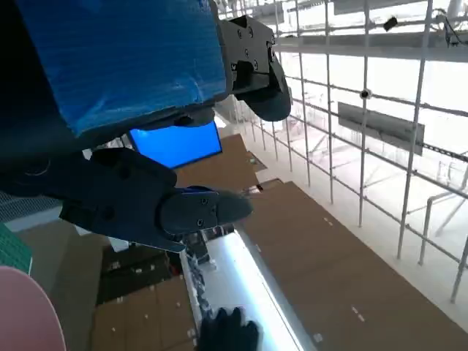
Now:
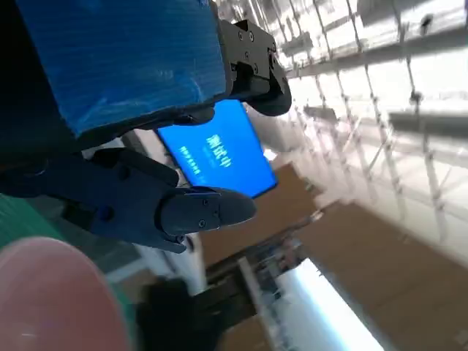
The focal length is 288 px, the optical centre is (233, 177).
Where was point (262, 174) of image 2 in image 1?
[208, 140]
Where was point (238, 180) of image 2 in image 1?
[183, 140]
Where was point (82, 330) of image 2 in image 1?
out of view
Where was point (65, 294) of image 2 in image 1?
out of view
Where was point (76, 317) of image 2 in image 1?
out of view
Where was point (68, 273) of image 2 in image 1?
out of view
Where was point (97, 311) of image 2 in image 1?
out of view
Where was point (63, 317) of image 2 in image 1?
out of view
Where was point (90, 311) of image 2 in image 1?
out of view
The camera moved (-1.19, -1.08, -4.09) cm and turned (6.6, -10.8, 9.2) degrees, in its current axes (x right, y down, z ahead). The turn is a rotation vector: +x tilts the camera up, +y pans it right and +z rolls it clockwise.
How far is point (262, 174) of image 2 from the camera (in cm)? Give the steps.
In image 1: (208, 140)
Lens distortion: small
Without the rotation = (208, 140) rotated by (-6.6, 10.8, -9.2) degrees = (259, 173)
Shift in x = 259 - 262 = -3 px, too small to triangulate
Depth ≈ 120.2 cm
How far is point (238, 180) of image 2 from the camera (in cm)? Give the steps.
In image 1: (183, 140)
Lens distortion: small
Without the rotation = (183, 140) rotated by (-6.6, 10.8, -9.2) degrees = (235, 178)
Shift in x = 235 - 238 = -3 px, too small to triangulate
Depth ≈ 118.3 cm
